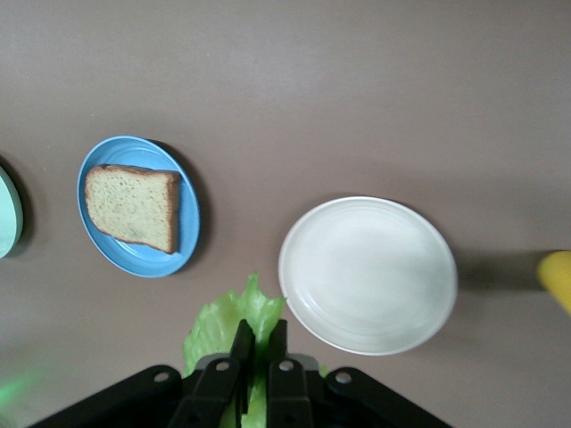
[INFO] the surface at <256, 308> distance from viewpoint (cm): 15
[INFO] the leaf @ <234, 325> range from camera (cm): 15
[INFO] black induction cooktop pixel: no black induction cooktop in view
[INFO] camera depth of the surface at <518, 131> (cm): 33
